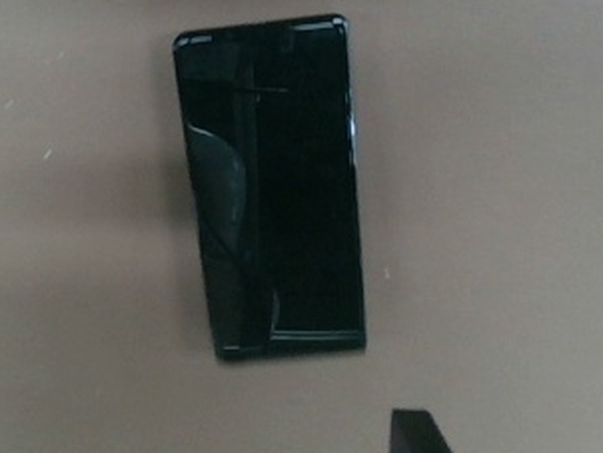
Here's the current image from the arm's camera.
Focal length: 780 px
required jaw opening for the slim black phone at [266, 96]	7cm
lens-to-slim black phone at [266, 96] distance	32cm
